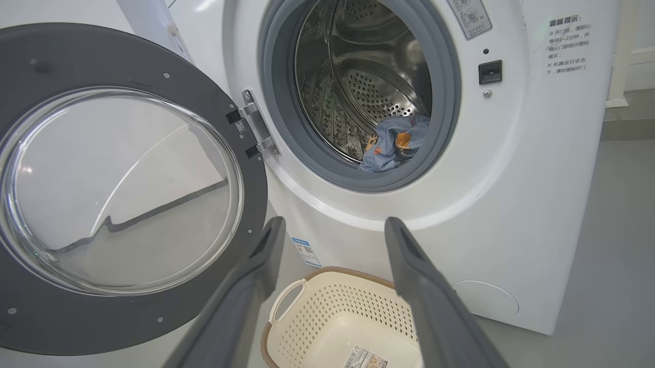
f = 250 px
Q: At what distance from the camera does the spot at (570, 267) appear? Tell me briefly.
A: Depth: 285 mm.
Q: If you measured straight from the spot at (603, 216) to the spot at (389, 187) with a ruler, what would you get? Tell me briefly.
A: My estimate is 511 mm.
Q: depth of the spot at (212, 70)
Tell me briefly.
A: Around 437 mm.
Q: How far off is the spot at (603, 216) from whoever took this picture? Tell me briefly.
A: It's about 514 mm away.
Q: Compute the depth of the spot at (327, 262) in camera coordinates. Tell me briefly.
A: Close to 622 mm.
